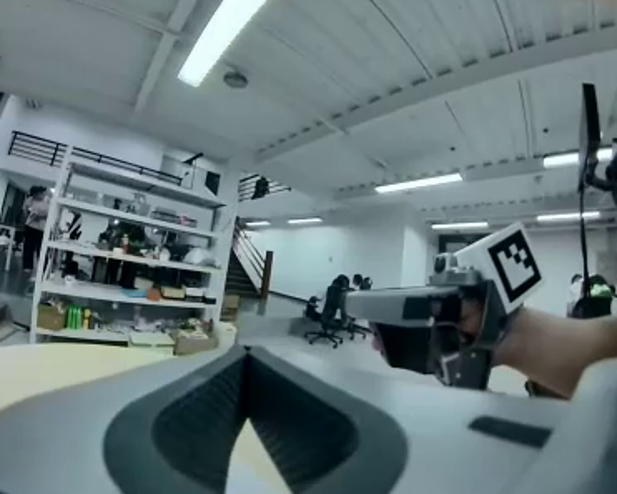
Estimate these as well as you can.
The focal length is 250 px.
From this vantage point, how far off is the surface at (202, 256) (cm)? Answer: 271.8 cm
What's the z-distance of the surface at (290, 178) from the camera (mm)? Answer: 4347 mm
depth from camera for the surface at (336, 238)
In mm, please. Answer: 6003 mm
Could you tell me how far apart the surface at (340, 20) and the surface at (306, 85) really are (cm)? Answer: 81.1 cm
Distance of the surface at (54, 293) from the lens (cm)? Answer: 177.5 cm
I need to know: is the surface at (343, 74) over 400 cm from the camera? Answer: no
